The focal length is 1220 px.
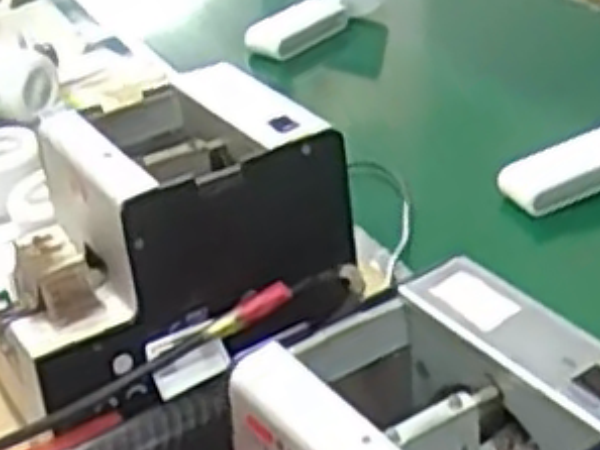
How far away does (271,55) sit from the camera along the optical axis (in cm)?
109.5

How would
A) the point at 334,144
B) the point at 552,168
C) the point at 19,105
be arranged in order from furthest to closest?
the point at 19,105, the point at 552,168, the point at 334,144

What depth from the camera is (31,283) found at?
63.8 cm

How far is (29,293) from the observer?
636mm

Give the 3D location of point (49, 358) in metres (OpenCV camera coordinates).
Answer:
(-0.121, 0.064, 0.602)

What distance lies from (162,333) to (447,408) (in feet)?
0.641

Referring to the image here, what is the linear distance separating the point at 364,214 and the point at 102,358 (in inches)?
12.25

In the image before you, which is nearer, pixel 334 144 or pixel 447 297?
pixel 447 297

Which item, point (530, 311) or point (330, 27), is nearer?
point (530, 311)

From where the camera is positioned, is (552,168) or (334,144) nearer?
(334,144)

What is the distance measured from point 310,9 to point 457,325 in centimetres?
68.2

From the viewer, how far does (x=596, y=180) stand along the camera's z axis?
0.844m

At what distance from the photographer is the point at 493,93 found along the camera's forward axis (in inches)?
51.95

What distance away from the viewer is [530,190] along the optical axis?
82.8 centimetres

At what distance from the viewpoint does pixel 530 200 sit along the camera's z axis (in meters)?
0.825

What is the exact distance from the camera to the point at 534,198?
2.705 feet

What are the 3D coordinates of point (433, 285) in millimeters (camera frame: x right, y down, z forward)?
(56, 25, 512)

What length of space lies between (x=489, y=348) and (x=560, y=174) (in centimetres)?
37.9

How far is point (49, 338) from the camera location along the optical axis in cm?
61.6

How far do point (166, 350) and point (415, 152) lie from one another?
2.727ft

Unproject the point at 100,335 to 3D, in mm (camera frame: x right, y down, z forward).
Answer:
(-98, 54, 611)

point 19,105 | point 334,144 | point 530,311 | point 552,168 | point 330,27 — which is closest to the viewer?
point 530,311

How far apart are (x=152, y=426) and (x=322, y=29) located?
2.054 feet
